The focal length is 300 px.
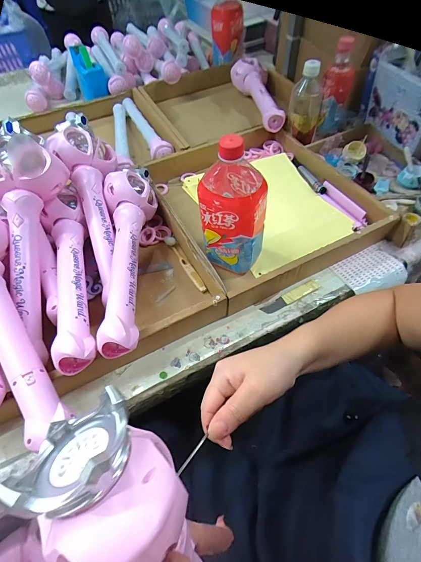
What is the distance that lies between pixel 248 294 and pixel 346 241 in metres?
0.190

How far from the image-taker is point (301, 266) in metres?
0.466

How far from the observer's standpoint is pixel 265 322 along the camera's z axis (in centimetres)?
46.8

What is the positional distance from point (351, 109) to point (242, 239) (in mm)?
538

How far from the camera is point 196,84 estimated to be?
927 mm

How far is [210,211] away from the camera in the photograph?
413 millimetres

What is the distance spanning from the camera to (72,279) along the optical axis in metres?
0.414

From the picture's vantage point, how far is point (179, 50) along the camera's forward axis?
0.880 meters

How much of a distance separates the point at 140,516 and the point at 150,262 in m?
0.418

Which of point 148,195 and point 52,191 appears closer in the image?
point 52,191

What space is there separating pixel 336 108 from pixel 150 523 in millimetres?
793

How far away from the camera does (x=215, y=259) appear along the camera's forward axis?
19.89 inches

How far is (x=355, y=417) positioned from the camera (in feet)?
1.150

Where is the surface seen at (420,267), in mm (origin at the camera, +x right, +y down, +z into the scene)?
(420, -28, 592)

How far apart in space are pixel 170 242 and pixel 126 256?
0.122 metres

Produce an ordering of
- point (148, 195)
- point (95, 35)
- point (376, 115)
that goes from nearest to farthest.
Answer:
point (148, 195)
point (376, 115)
point (95, 35)

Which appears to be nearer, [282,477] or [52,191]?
[282,477]

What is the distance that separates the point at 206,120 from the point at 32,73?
1.606ft

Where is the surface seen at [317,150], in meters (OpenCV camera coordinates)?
(0.244, -0.299, 0.679)

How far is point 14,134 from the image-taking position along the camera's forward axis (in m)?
0.439

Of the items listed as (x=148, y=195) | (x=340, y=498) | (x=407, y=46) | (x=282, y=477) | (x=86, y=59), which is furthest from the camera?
(x=86, y=59)

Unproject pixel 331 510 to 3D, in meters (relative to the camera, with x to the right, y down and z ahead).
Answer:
(0.111, 0.210, 0.272)

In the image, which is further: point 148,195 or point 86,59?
point 86,59
